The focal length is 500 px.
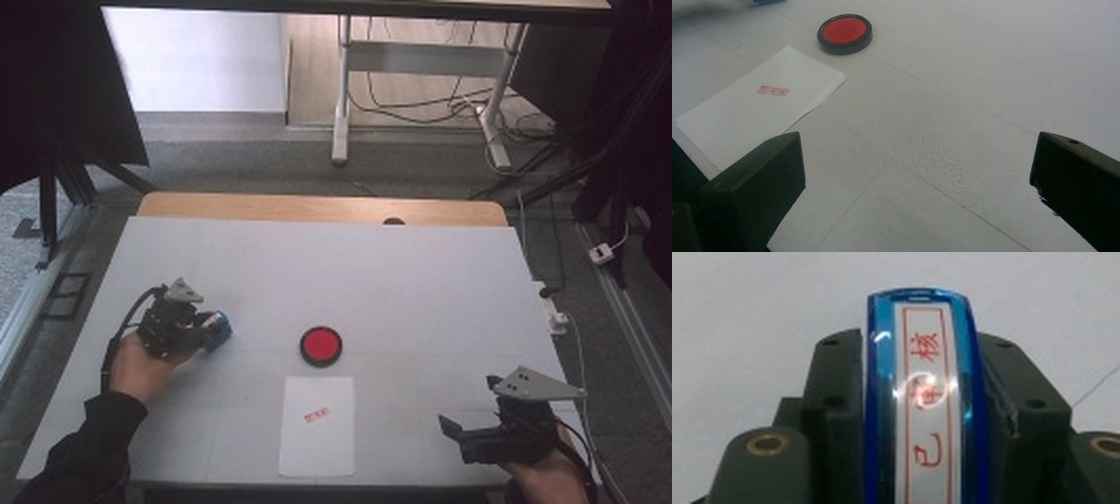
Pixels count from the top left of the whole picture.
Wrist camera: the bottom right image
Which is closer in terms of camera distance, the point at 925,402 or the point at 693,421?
the point at 925,402

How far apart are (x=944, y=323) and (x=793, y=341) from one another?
2.61 inches

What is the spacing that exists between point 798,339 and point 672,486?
0.188ft

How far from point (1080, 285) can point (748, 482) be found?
5.53 inches

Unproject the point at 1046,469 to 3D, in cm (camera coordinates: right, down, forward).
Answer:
(2.7, 1.6, 8.8)

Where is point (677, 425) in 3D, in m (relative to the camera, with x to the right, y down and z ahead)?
(-0.064, 0.014, 0.141)

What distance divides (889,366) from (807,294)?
76mm

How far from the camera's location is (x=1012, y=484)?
0.290 ft

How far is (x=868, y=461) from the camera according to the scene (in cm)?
9.3

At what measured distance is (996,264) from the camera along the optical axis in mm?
173

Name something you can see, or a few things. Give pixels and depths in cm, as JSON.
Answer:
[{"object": "stamp", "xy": [927, 432], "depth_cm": 9.4}]

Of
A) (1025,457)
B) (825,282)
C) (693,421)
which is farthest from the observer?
(825,282)

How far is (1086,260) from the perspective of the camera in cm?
17.7

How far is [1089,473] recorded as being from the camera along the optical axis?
0.242ft

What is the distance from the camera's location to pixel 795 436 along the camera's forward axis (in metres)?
0.081

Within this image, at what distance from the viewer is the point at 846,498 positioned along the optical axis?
0.090 m

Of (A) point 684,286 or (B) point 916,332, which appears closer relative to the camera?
(B) point 916,332

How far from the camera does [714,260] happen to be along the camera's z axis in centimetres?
16.7
